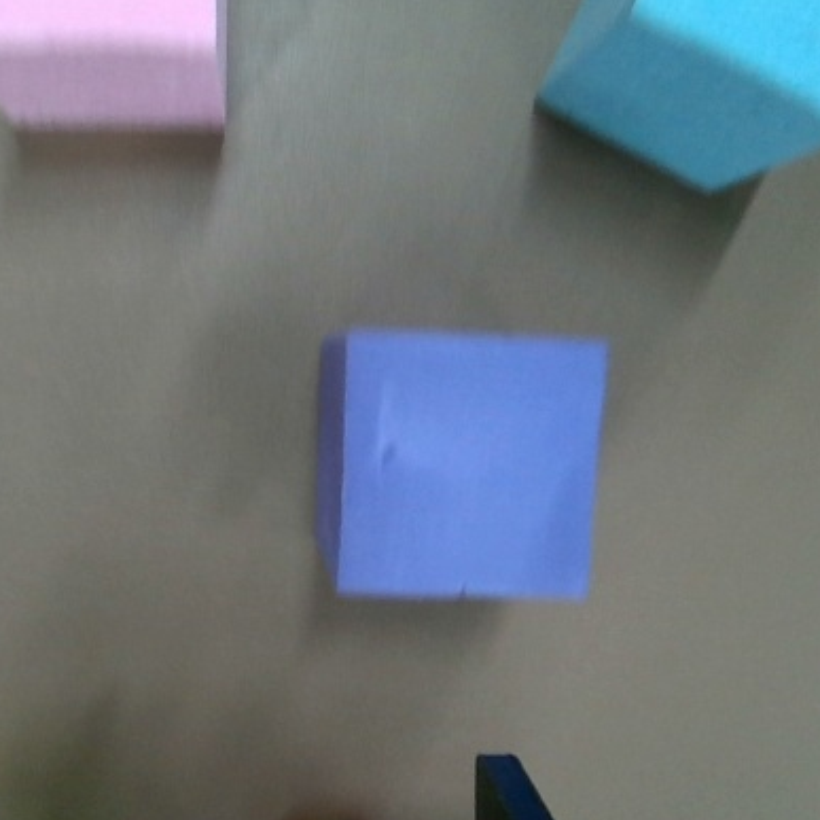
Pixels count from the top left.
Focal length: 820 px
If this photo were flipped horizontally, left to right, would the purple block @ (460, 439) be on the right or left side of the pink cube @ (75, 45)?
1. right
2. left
2
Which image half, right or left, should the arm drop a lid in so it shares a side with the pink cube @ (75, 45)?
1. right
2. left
2
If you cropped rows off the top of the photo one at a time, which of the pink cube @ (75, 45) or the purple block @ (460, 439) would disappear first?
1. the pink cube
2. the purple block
1
